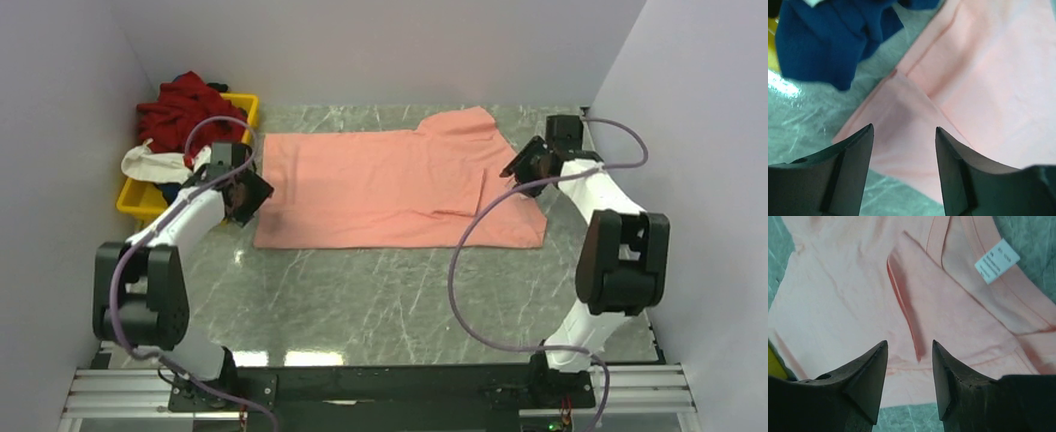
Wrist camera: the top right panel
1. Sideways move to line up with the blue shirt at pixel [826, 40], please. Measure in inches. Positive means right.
-2
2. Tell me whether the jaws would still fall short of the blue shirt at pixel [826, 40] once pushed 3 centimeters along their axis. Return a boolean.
false
